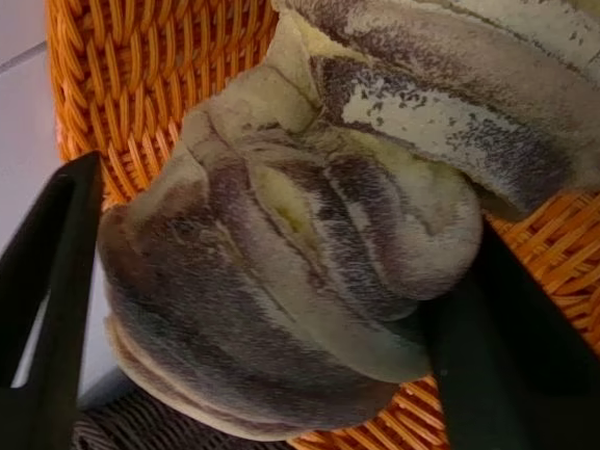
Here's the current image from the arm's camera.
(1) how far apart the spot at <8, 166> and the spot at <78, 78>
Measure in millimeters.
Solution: Around 54 millimeters.
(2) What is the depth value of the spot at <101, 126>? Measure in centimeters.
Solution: It's 20.5 centimeters away.
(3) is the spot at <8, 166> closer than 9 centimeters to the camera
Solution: No.
